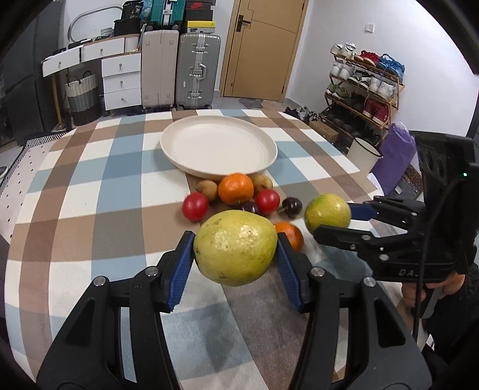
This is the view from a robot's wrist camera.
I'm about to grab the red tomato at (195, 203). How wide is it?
0.027 meters
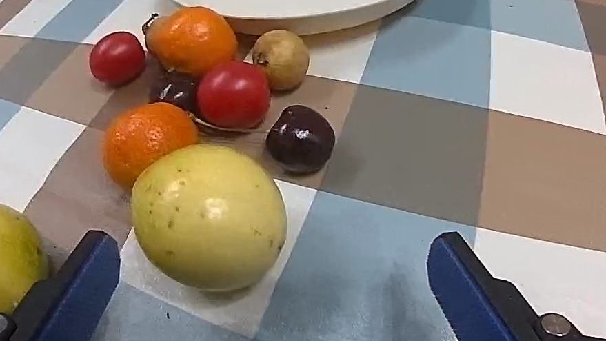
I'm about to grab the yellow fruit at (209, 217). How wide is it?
0.048 meters
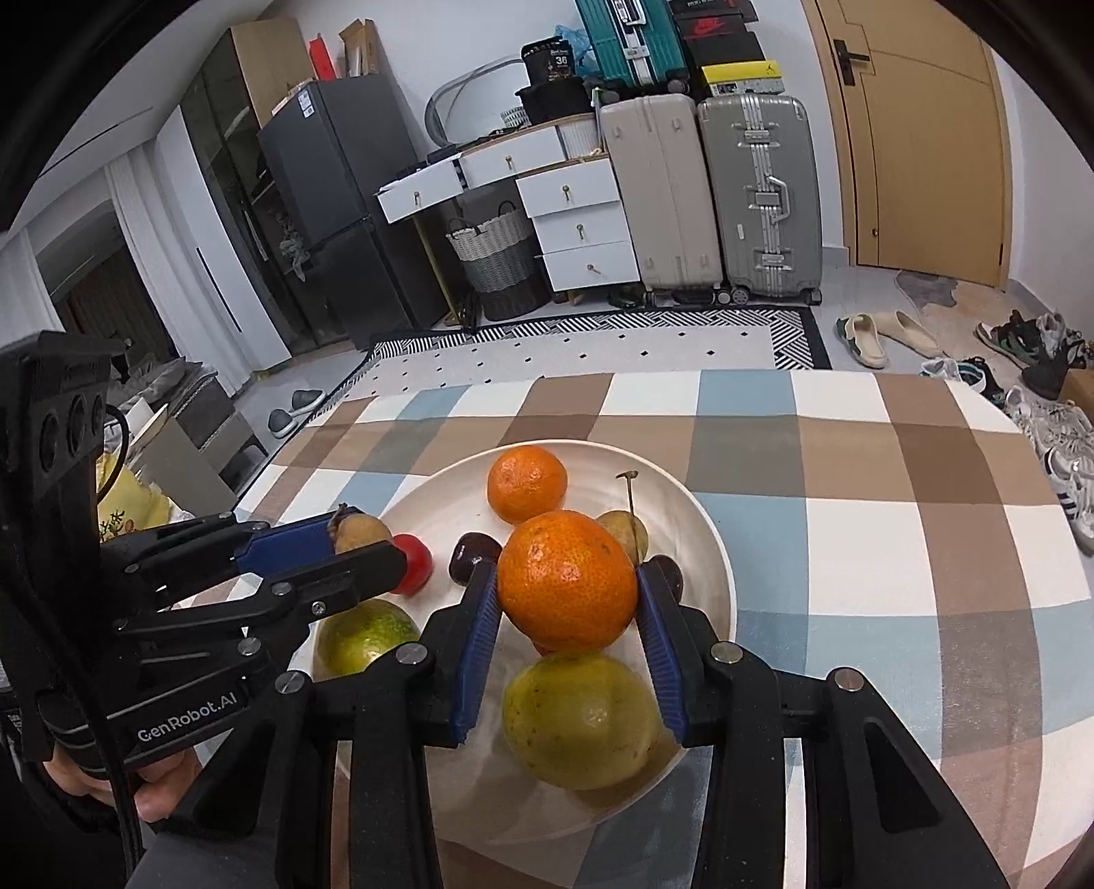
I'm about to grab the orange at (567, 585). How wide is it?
0.040 meters
